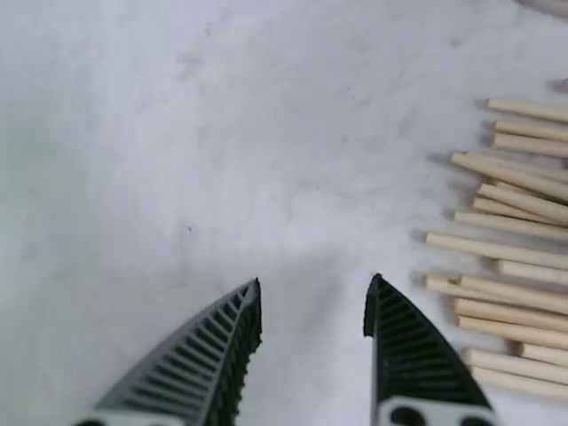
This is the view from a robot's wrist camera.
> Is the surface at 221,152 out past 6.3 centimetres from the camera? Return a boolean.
True
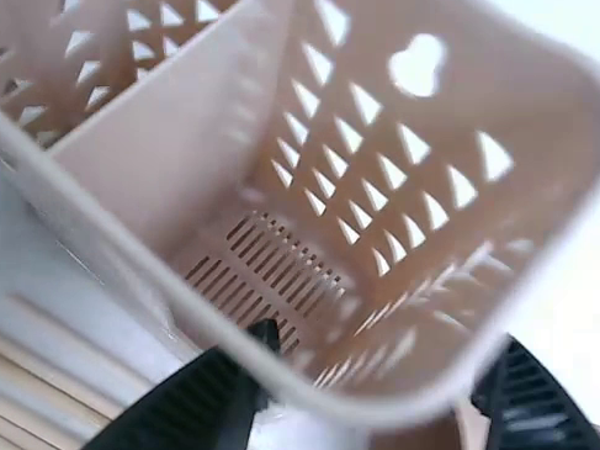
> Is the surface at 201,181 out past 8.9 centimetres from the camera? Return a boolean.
True
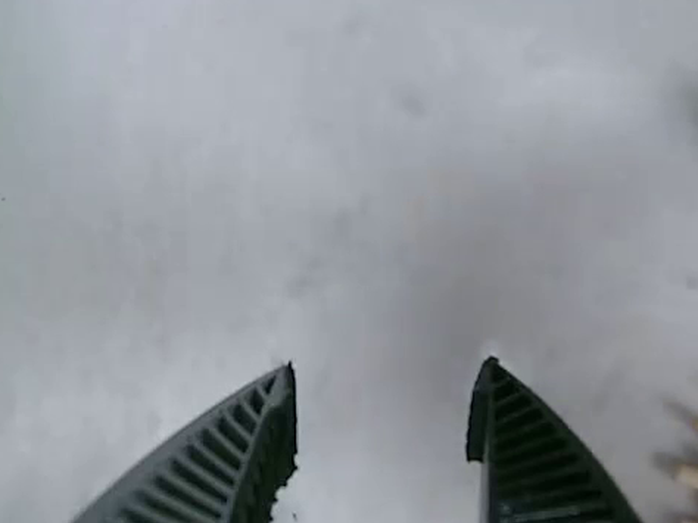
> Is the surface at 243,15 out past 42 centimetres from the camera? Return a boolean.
False
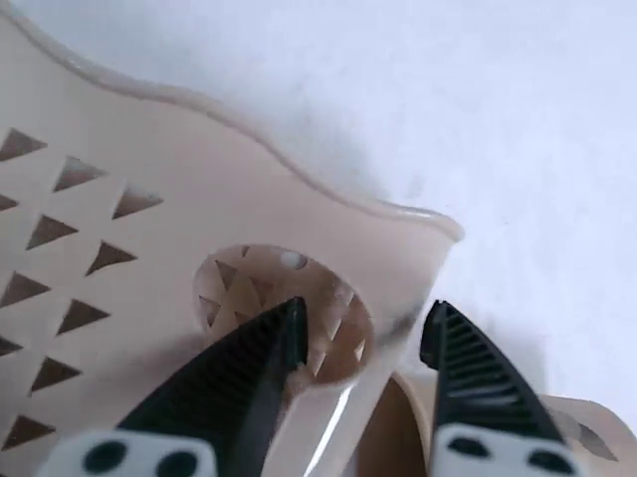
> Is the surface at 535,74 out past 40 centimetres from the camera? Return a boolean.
False
